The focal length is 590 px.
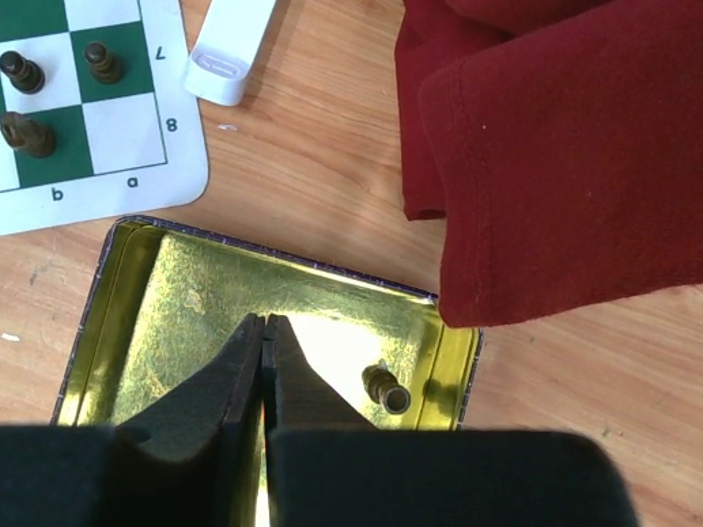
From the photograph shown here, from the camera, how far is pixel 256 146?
0.976ft

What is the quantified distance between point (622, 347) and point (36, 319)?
1.018 feet

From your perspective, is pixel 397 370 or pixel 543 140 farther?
pixel 397 370

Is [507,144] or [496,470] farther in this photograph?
[507,144]

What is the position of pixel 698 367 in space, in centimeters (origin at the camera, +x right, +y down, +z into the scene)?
(19.1, 5.7, 34.5)

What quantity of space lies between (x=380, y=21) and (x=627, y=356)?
22.6cm

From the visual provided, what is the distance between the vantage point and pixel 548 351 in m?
0.328

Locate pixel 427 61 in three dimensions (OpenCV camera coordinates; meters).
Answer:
(0.036, -0.098, 0.287)

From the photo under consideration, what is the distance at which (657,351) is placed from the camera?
34.0cm

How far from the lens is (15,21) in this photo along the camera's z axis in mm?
272

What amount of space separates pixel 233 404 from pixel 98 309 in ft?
0.595

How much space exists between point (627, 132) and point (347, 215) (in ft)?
0.639

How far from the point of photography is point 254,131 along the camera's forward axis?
0.297 meters

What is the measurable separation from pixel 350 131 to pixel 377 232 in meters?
0.055

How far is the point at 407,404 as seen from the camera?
0.278 metres

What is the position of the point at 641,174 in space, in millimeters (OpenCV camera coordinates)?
(56, -17, 119)

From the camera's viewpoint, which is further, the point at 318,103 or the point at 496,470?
the point at 318,103

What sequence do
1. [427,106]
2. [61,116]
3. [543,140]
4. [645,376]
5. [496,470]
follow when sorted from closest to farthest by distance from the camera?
1. [496,470]
2. [543,140]
3. [427,106]
4. [61,116]
5. [645,376]

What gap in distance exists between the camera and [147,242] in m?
0.277

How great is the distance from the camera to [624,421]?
337 mm

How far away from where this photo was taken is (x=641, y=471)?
0.339 meters

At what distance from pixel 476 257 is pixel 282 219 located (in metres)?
0.150

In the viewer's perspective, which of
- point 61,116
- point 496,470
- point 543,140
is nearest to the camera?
point 496,470
